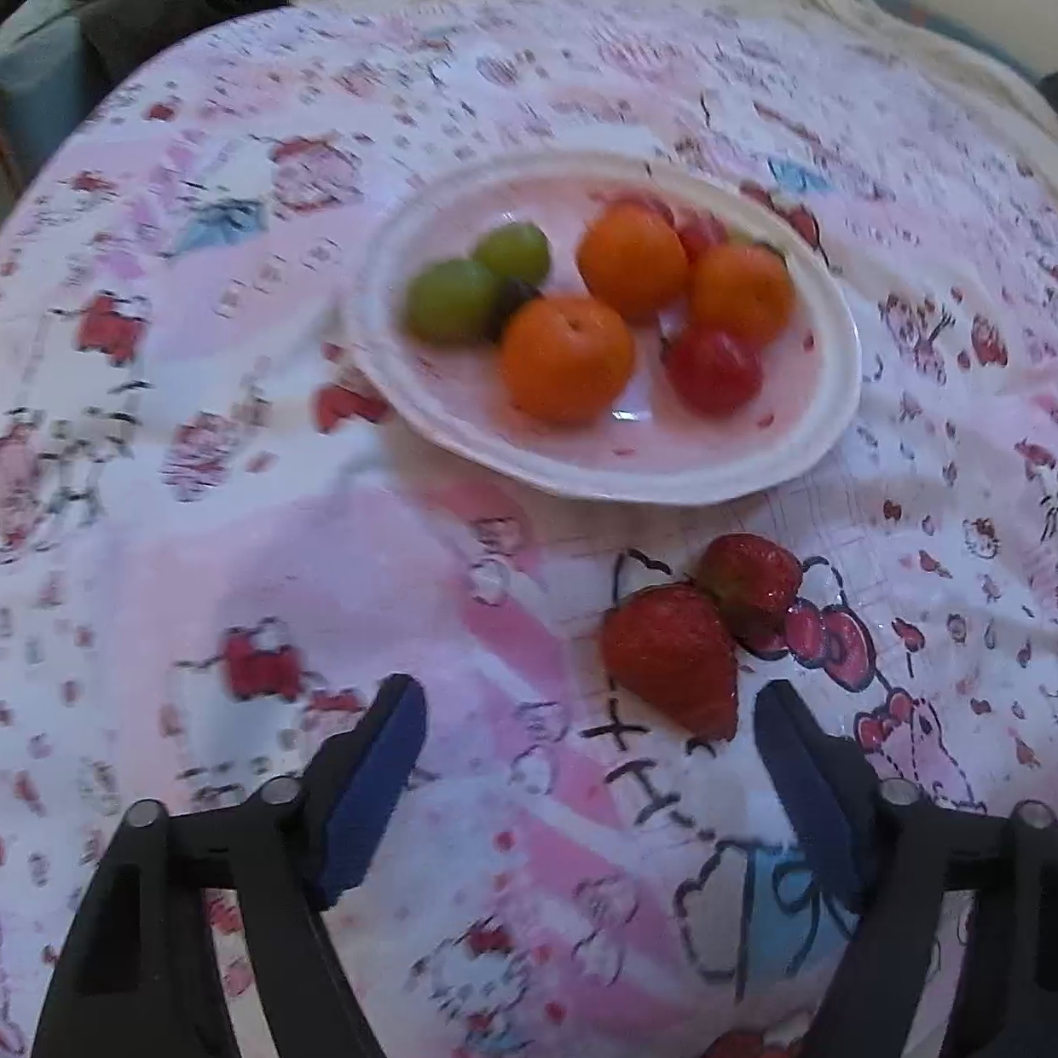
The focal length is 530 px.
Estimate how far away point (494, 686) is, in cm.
13.8
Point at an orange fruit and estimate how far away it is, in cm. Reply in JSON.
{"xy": [568, 352], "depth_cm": 14.7}
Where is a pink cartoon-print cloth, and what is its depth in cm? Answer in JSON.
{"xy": [180, 540], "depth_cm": 12.2}
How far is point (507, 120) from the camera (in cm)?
22.9
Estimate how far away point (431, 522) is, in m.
0.145
